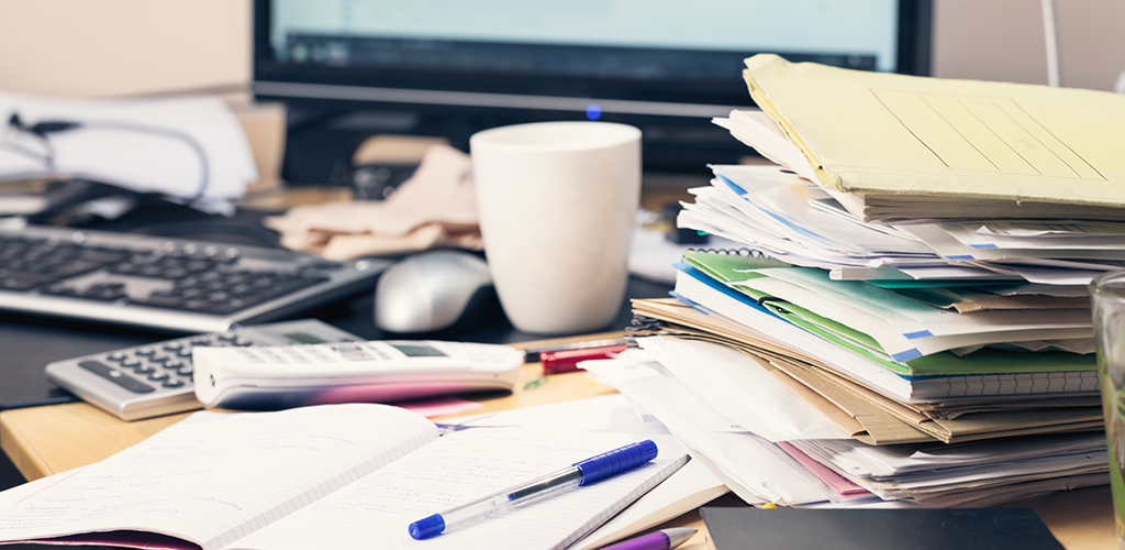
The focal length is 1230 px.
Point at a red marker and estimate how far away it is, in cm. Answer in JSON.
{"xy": [576, 358], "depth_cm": 61.8}
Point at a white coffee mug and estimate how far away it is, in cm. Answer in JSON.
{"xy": [557, 219], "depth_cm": 64.6}
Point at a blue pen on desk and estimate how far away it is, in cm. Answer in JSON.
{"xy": [537, 490], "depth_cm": 46.2}
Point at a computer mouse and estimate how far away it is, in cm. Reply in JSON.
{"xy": [431, 290], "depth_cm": 65.5}
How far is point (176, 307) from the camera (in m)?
0.67
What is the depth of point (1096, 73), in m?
0.77
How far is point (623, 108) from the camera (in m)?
0.87
